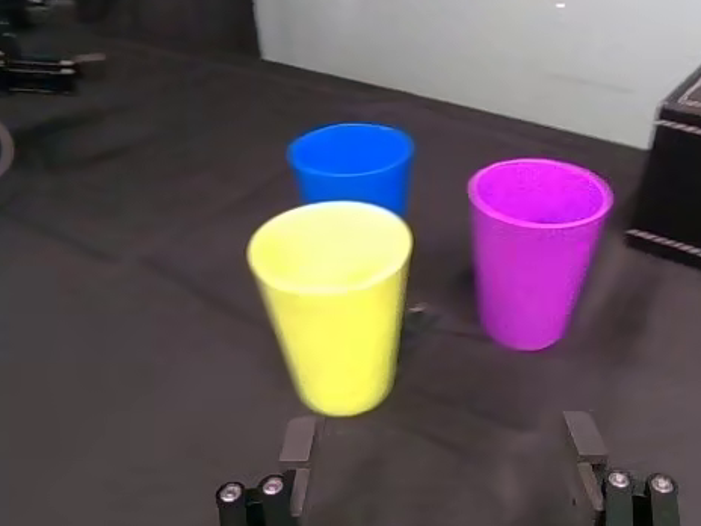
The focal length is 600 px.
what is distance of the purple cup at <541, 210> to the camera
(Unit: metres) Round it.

About 0.31 metres.

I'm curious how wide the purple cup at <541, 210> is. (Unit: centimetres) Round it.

About 5 centimetres.

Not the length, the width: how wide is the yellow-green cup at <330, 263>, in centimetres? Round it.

About 6 centimetres.

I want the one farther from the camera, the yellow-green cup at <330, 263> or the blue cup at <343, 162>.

The blue cup.

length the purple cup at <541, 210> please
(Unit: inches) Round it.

About 4 inches.

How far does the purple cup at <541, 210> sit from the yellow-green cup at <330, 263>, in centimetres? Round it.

About 12 centimetres.

